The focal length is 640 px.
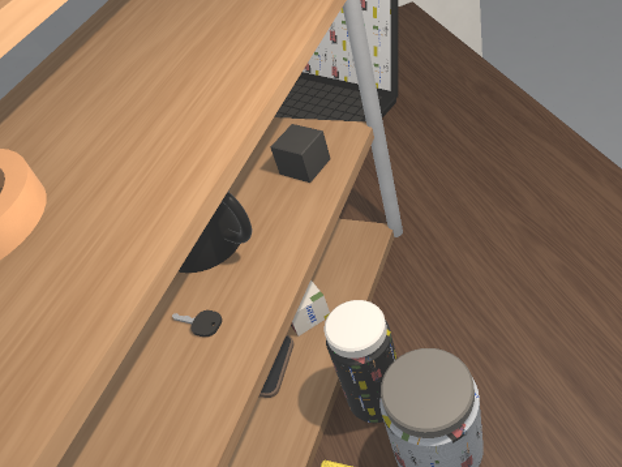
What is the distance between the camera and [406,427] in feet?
1.70

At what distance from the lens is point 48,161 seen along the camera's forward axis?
48.7 cm

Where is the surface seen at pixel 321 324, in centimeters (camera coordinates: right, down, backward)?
(1.3, 10.4, -73.8)

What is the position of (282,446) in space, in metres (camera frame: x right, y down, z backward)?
(-0.028, 0.213, -0.646)

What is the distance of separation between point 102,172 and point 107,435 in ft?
0.67

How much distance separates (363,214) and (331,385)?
10.53 inches

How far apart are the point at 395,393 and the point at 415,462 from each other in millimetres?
68

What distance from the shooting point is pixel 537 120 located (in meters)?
0.92

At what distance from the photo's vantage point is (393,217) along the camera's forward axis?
0.80 metres

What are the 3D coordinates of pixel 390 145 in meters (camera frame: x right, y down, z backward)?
(0.120, -0.132, -0.952)

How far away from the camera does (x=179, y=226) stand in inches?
15.87

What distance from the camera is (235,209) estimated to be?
546mm

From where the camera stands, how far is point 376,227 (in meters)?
0.82

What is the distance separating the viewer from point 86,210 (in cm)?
43.5

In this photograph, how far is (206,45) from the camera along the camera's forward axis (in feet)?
1.84
